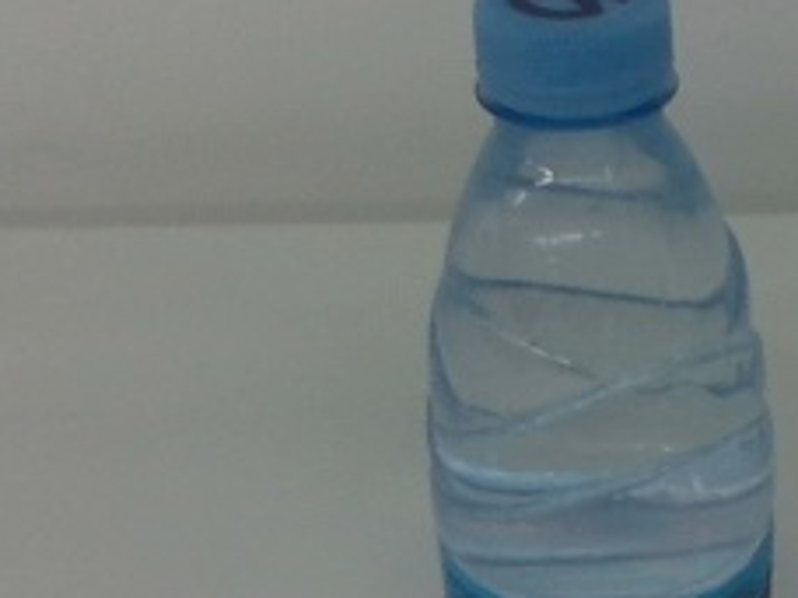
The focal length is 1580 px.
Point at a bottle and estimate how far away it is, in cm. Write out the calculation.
Position in the image: (603, 449)
Edges: (432, 389), (761, 389)
Apparent size = 761 - 432 = 329 px
Physical size ≈ 5.8 cm
Distance = focal length × physical size / apparent size = 1580 × 5.8 / 329 = 27.9 cm
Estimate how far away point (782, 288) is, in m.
0.488
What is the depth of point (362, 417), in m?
0.444
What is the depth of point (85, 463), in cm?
43.0
